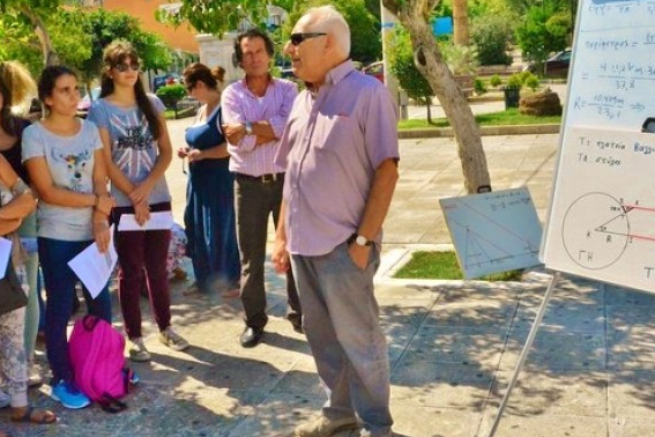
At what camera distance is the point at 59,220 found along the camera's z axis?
4466mm

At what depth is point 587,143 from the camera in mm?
3490

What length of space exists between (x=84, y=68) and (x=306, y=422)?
34929 mm

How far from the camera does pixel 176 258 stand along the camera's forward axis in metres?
6.92

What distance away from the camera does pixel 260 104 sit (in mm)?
5357

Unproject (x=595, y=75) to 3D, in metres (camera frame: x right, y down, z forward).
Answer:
(1.12, -0.60, 3.48)

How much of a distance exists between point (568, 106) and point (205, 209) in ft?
11.5

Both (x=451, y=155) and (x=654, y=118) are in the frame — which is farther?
(x=451, y=155)

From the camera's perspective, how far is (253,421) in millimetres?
4267

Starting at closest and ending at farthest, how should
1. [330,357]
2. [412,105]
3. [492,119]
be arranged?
[330,357], [492,119], [412,105]

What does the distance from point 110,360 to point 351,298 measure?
1.67m

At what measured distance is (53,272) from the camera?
4.49 m

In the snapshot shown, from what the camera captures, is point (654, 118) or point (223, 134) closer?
point (654, 118)

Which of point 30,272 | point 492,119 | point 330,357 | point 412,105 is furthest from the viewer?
point 412,105

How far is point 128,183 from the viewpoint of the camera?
4.95 m

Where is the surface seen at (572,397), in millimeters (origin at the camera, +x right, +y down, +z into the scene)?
(1252, 912, 4267)

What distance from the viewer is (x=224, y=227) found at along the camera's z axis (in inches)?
253

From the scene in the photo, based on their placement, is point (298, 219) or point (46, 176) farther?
point (46, 176)

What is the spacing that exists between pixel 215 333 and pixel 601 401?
8.50 feet

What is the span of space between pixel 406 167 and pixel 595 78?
31.9ft

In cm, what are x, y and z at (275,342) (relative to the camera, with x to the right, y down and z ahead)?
(-34, 80, 537)

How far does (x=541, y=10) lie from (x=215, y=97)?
3445 cm

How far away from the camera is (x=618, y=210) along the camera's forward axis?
3.39 metres
